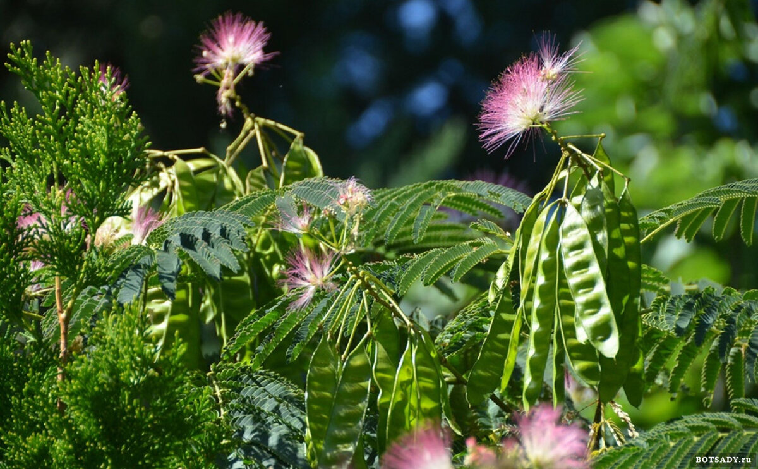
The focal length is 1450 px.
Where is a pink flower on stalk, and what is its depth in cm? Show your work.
Position in the image: (527, 98)
Edges: (482, 141), (573, 50)
Size in the image = √((573 − 482)² + (141 − 50)²) = 129 px
Actual size ≈ 7.7 cm
Depth = focal length × actual size / size in the image = 1450 × 7.7 / 129 = 86.6 cm
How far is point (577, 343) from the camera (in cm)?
80.3
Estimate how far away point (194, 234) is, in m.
0.906
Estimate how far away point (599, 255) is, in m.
0.805
